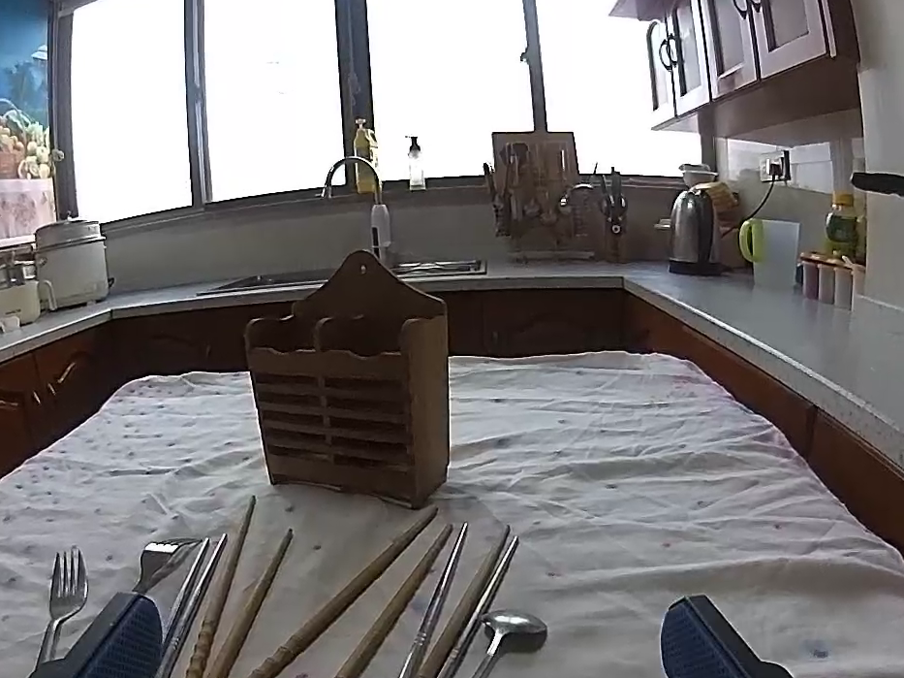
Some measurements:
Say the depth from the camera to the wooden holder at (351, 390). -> 442mm
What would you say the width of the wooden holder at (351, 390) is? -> 159mm
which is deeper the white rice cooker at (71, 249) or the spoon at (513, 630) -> the white rice cooker
